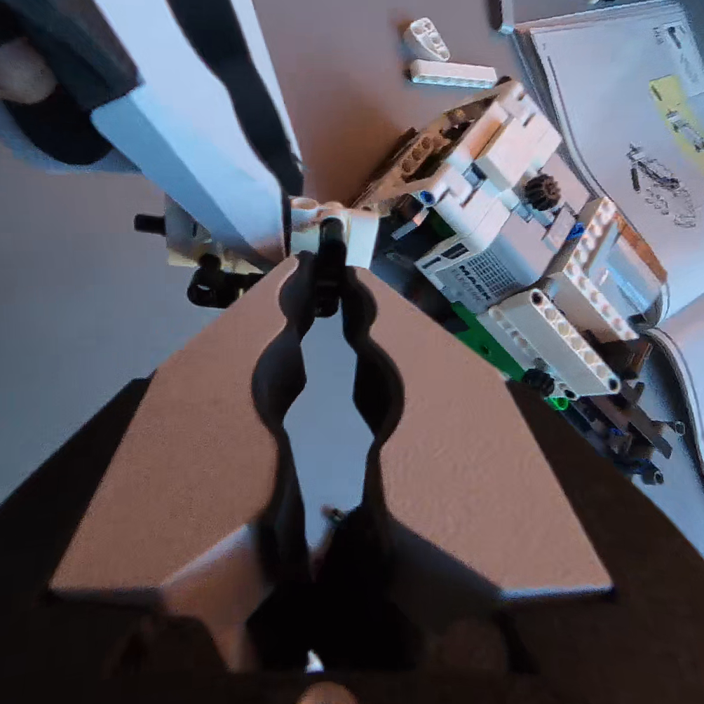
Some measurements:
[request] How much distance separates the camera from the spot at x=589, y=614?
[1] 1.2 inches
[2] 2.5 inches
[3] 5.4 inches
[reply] [2] 2.5 inches
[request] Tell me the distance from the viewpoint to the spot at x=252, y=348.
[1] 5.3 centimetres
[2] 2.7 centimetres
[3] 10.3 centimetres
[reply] [3] 10.3 centimetres
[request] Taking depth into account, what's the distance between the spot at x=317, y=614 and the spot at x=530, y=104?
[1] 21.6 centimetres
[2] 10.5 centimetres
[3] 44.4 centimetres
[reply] [1] 21.6 centimetres
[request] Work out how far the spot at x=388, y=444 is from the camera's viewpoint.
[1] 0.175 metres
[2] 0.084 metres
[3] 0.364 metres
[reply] [2] 0.084 metres
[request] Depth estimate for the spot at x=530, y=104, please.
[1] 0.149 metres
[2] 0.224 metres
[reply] [2] 0.224 metres
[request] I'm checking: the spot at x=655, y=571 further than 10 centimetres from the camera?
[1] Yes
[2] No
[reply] [2] No
